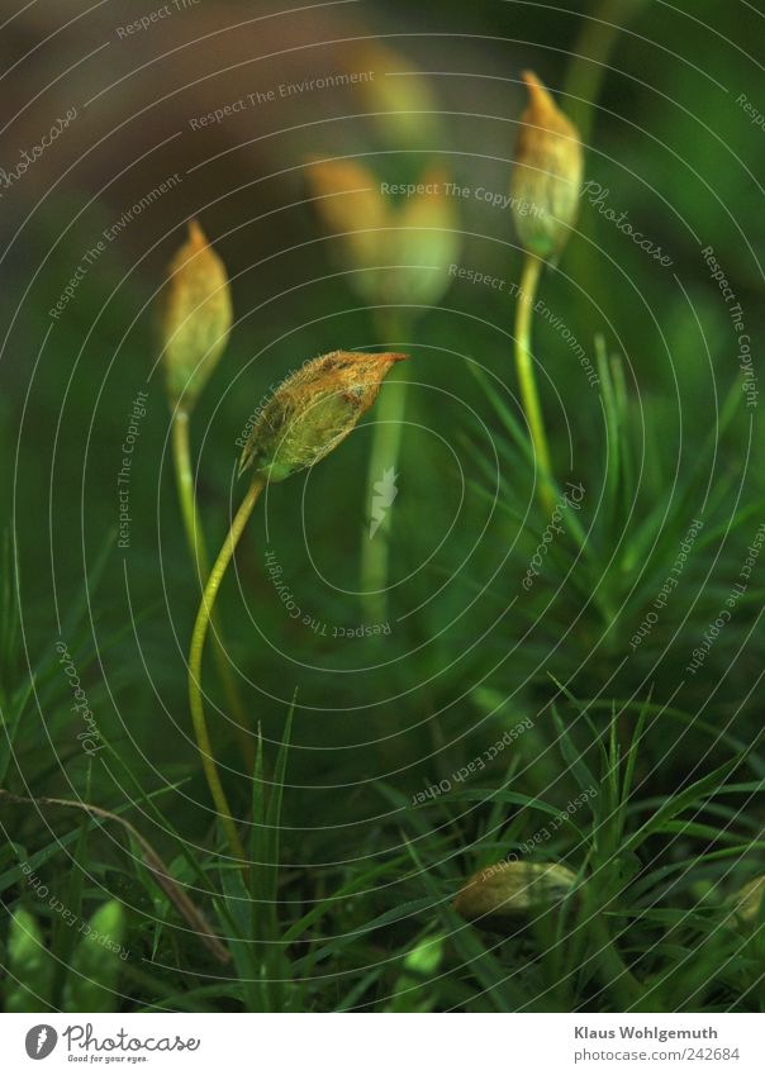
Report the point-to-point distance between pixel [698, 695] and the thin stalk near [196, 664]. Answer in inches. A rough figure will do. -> 1
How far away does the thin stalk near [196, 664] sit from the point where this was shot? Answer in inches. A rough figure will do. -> 3
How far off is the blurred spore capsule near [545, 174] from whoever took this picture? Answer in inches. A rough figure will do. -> 3
